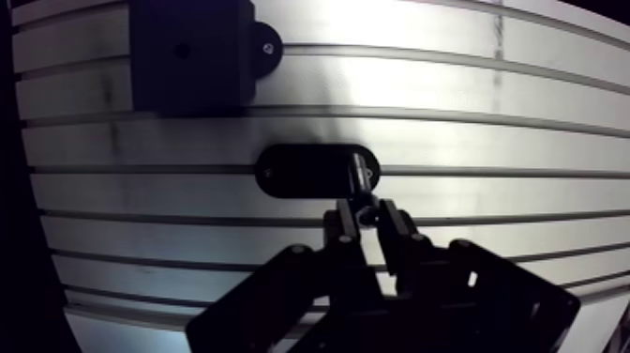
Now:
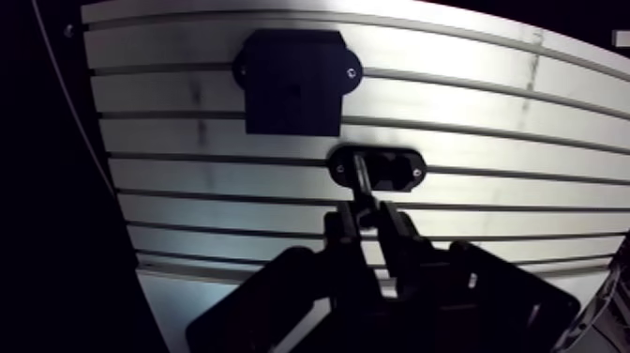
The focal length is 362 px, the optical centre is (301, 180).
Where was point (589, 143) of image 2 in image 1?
[585, 127]
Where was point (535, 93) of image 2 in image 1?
[507, 63]
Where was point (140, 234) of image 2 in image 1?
[67, 266]
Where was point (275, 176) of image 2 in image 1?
[195, 189]
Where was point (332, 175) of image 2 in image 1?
[260, 183]
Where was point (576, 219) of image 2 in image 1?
[584, 228]
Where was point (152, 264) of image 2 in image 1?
[82, 304]
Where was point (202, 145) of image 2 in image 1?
[117, 153]
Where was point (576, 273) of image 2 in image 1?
[592, 299]
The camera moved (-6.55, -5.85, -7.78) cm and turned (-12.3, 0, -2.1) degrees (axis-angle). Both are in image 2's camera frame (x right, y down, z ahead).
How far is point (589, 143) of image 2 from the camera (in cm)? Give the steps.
Same point in image 1: (585, 127)
Lens distortion: too large to triangulate
Depth ≈ 35.3 cm
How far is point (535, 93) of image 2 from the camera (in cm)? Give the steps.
Same point in image 1: (507, 63)
Lens distortion: too large to triangulate
Depth ≈ 32.6 cm
